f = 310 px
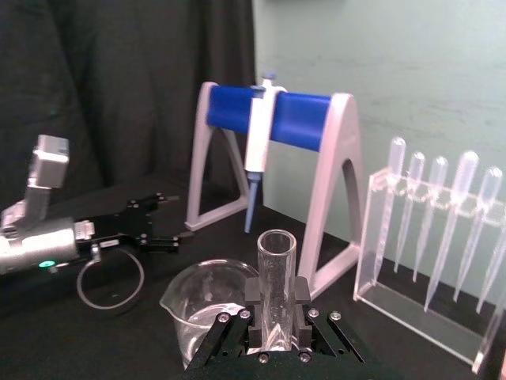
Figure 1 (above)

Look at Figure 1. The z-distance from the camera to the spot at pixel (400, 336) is 38.6 centimeters.
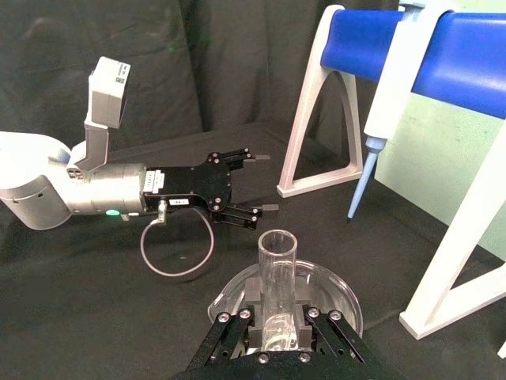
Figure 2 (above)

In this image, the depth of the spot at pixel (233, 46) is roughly 71.9 centimeters.
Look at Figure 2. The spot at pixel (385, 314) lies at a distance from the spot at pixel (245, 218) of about 18.6 centimeters.
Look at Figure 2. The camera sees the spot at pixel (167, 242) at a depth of 44.2 centimeters.
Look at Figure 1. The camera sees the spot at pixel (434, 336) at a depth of 38.1 centimeters.
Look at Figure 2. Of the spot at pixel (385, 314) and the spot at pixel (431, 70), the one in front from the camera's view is the spot at pixel (431, 70).
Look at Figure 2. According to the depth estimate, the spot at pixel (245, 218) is 34.9 centimeters from the camera.
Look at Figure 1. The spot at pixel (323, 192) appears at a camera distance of 39.1 centimeters.
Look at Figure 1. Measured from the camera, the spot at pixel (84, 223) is 41.8 centimeters away.
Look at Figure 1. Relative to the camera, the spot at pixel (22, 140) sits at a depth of 67.6 centimeters.
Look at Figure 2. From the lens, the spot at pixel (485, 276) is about 35.4 centimeters away.
